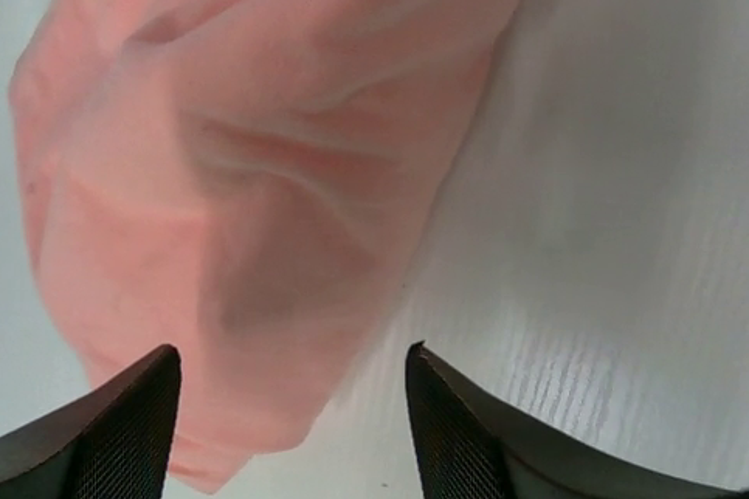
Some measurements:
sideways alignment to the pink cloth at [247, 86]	Left 0.011 m
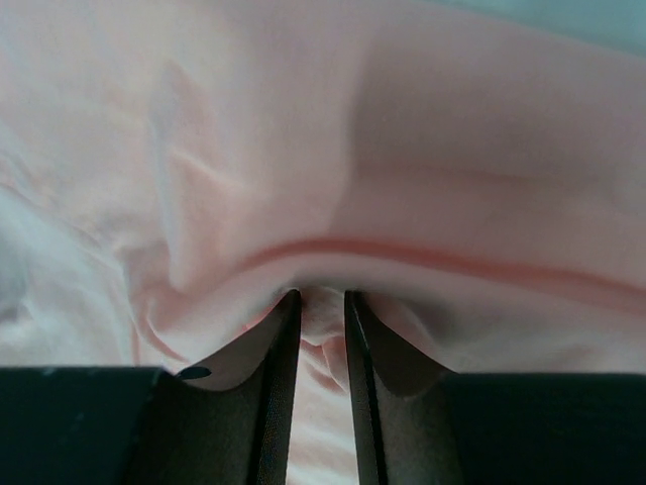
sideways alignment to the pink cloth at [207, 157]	Left 0.048 m
